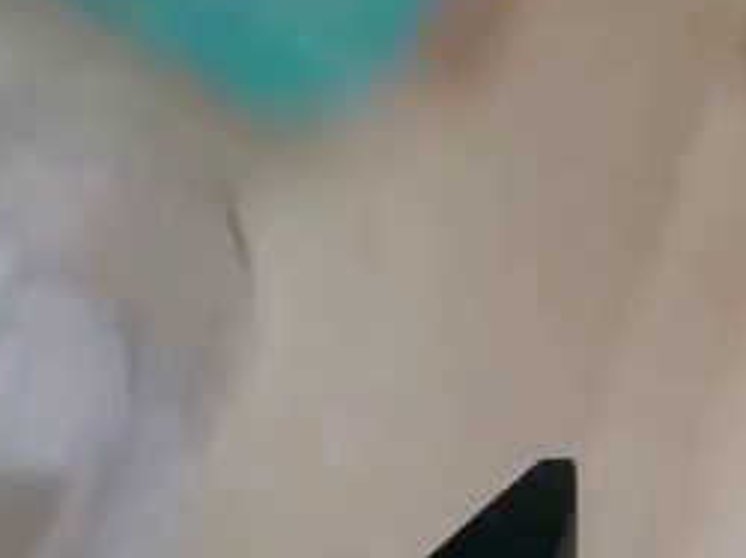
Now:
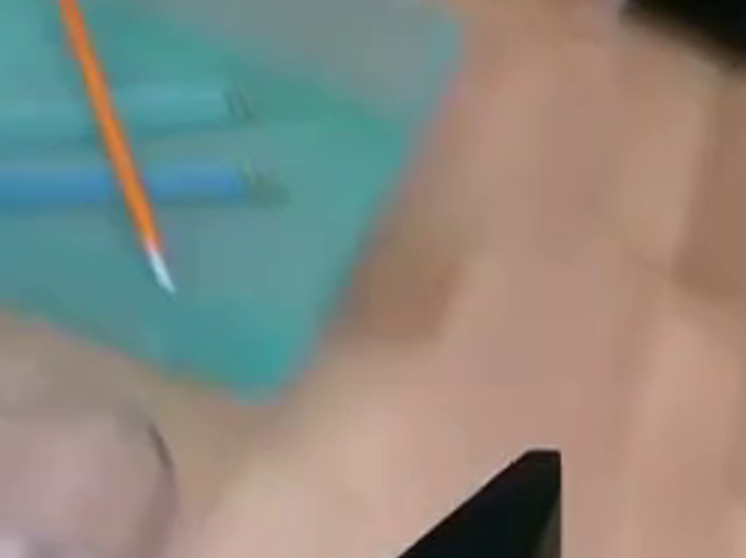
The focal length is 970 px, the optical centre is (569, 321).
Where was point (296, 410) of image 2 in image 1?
[326, 144]
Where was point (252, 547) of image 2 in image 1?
[272, 299]
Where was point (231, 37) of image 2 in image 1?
out of view
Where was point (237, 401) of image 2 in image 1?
[260, 124]
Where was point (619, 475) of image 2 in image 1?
[653, 264]
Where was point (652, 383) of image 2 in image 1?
[699, 165]
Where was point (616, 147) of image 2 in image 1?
out of view
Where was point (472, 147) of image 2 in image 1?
out of view
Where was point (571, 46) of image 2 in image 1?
out of view
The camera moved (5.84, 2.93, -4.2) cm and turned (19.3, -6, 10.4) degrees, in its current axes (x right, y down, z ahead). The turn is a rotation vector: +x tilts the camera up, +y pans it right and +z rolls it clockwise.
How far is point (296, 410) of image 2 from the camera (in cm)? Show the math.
Same point in image 1: (326, 144)
Lens distortion: small
Corrected for the turn = (326, 144) rotated by (-19.3, 6, -10.4) degrees = (434, 510)
Parallax in x = 434 - 296 = 138 px
Pixels from centre = 434 - 569 = -135 px
Depth = (focal length * move right - pixels from centre * move ahead) / parallax = (970 * 5.84 - (-135) * (-4.2)) / 138 = (5664.8 - 567) / 138 = 5097.8 / 138 = 36.9 cm
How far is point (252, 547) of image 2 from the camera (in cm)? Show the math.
Same point in image 1: (272, 299)
Lens distortion: small
Corrected for the turn = (272, 299) rotated by (-19.3, 6, -10.4) degrees = (398, 679)
Parallax in x = 398 - 252 = 146 px
Pixels from centre = 398 - 569 = -171 px
Depth = (focal length * move right - pixels from centre * move ahead) / parallax = (970 * 5.84 - (-171) * (-4.2)) / 146 = (5664.8 - 718.2) / 146 = 4946.6 / 146 = 33.9 cm
